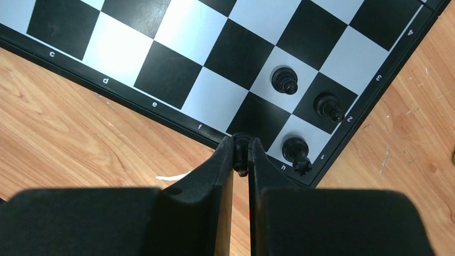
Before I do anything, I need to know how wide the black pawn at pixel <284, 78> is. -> 15 mm.
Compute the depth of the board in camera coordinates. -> 149 mm.
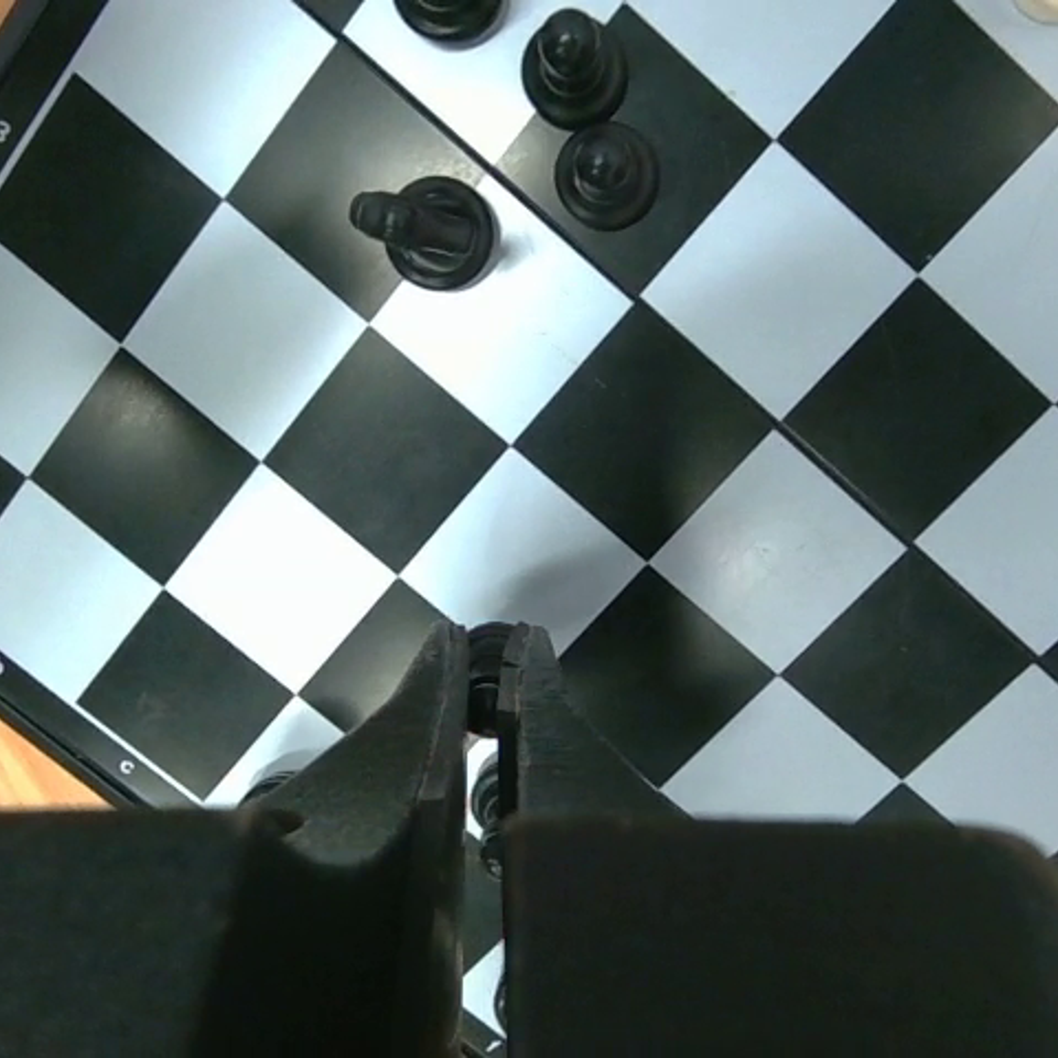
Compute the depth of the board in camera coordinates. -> 158 mm.
